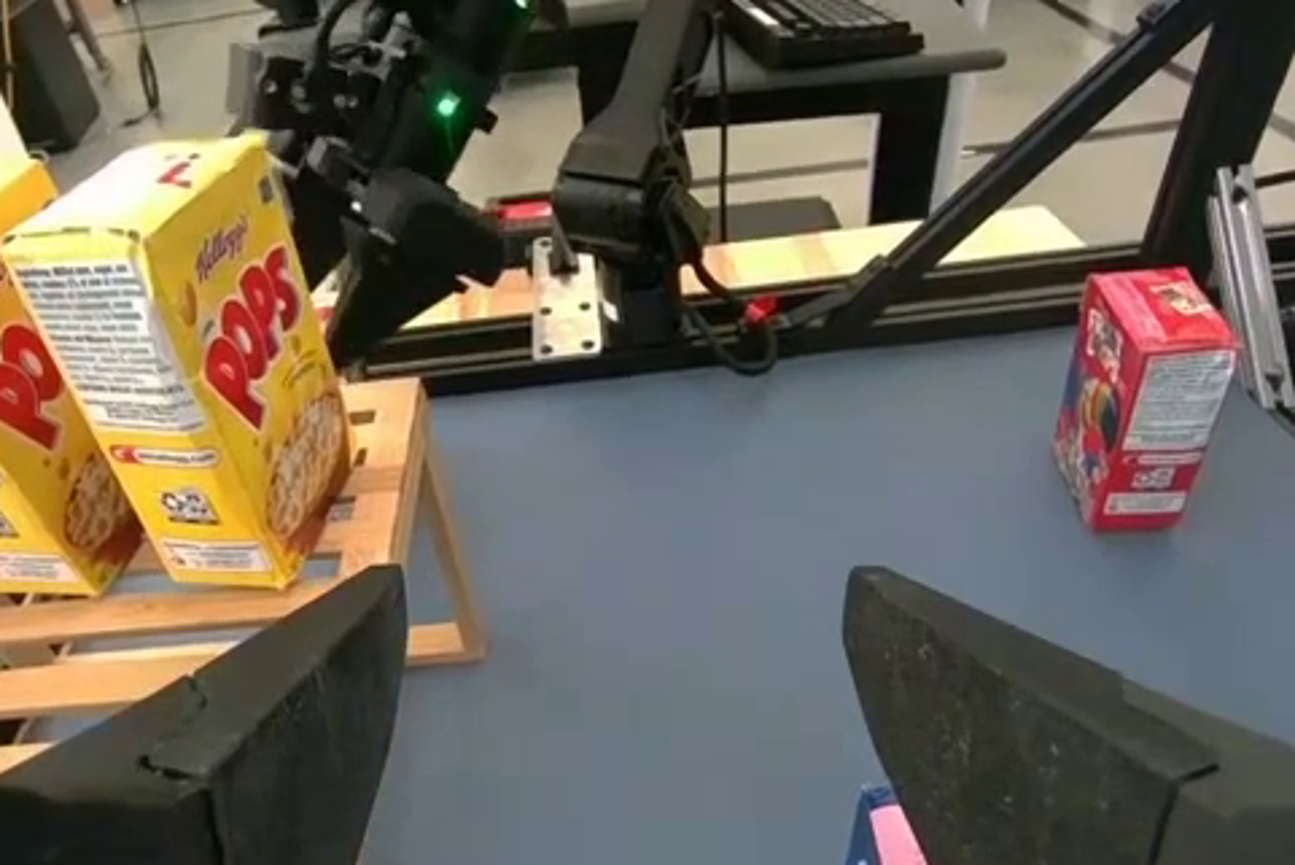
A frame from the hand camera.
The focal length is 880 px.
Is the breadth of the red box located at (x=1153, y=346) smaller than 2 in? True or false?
false
